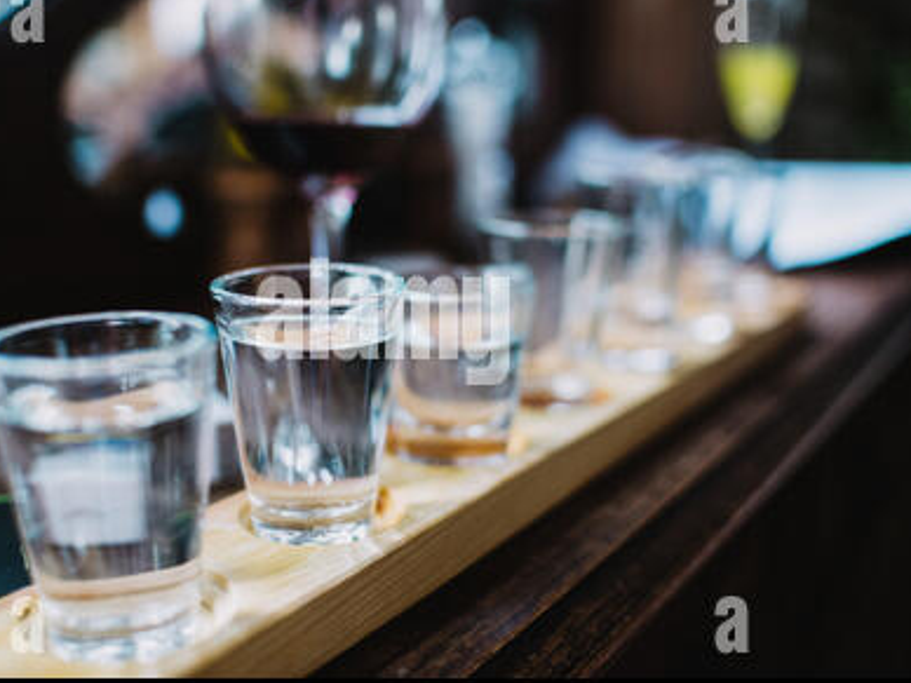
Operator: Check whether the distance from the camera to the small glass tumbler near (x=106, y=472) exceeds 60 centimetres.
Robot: no
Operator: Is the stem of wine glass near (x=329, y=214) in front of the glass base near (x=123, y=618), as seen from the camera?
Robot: no
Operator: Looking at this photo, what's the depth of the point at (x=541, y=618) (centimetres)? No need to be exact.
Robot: 35 centimetres
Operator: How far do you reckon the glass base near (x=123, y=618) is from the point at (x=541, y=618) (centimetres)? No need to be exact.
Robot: 10 centimetres
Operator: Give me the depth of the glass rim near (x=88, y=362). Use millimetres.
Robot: 288 millimetres
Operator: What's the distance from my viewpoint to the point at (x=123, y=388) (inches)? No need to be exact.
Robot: 12 inches
